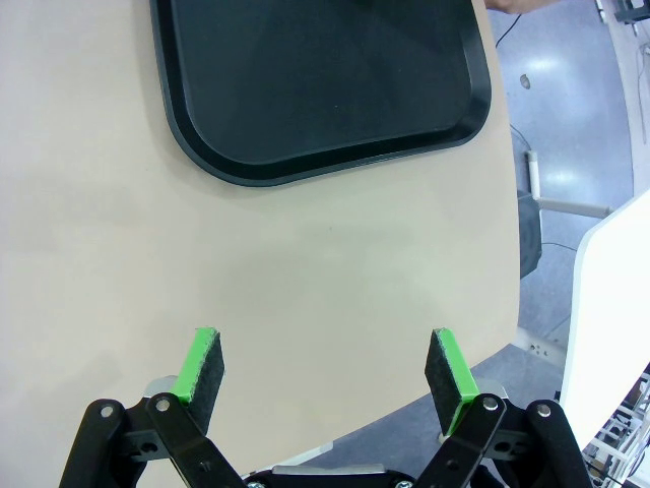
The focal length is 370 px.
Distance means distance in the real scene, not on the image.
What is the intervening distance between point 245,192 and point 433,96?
0.561ft

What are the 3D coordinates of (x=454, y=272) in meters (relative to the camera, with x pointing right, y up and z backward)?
(0.117, -0.018, -0.321)

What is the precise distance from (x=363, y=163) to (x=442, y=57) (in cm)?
12.8

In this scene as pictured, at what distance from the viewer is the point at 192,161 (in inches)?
8.59

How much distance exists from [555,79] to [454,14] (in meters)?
1.761

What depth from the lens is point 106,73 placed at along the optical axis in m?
0.183

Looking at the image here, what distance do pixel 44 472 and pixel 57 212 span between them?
22.0 centimetres

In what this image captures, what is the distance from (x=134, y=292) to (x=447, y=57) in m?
0.305

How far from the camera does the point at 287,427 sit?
0.283 metres

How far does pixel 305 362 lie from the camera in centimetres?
27.8

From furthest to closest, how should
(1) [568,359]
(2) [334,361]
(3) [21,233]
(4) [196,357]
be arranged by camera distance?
(1) [568,359]
(2) [334,361]
(3) [21,233]
(4) [196,357]

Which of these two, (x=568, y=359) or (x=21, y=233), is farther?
(x=568, y=359)

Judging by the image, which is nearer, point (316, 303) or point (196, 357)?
point (196, 357)

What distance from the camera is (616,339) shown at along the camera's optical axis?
23.23 inches

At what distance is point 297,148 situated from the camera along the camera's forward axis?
23.8cm

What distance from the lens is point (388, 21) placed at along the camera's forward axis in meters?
0.246

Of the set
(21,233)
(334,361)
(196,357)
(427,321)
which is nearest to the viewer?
(196,357)

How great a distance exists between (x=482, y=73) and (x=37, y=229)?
0.372m

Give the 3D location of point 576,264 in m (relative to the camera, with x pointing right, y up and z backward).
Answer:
(0.377, -0.018, -0.463)

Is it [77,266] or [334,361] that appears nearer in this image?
[77,266]

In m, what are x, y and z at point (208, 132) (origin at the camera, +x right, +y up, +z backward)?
(-0.074, 0.075, -0.214)

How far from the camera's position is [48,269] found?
0.623 feet

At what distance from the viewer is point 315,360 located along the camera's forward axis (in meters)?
0.281
